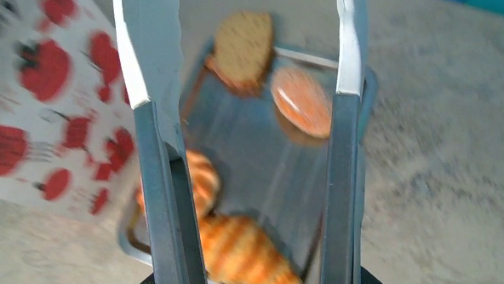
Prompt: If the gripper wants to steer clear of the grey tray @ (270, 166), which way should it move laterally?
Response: left

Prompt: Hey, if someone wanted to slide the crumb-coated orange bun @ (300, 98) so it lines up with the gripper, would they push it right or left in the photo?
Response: left

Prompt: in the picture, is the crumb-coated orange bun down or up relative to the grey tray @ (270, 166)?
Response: up

